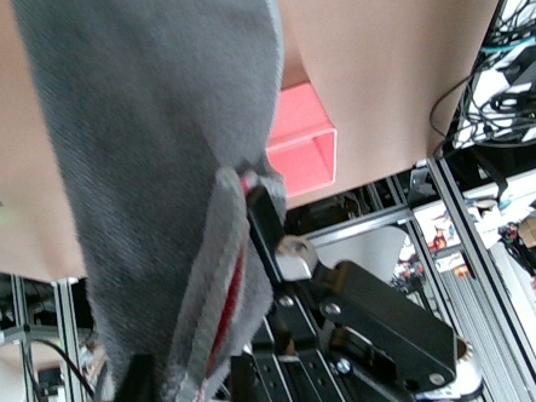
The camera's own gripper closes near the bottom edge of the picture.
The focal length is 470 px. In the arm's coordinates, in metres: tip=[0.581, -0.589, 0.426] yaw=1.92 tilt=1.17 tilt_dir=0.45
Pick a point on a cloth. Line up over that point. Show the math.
Cloth: pixel (156, 153)
Spot straight below the gripper: (176, 319)
Gap right in the picture ≈ 0.008 m (measured in the arm's xy plane; from this camera angle, the point appears left of the landing spot)
Gap up in the picture ≈ 0.009 m
Picture right, in the arm's axes = (cos(yaw), sin(yaw)) = (cos(1.92), sin(1.92)) = (-0.342, 0.940)
Picture up, in the arm's axes = (-sin(yaw), cos(yaw)) = (-0.940, -0.342)
Move = gap right × picture right + gap up × picture up = 0.008 × (-0.342, 0.940) + 0.009 × (-0.940, -0.342) = (-0.011, 0.004) m
Target = tip + move = (0.581, -0.589) + (-0.011, 0.004) = (0.570, -0.585) m
Length of the move = √((-0.011)² + 0.004²) = 0.012 m
Lined up already (within 0.02 m)? 0.012 < 0.02, so yes
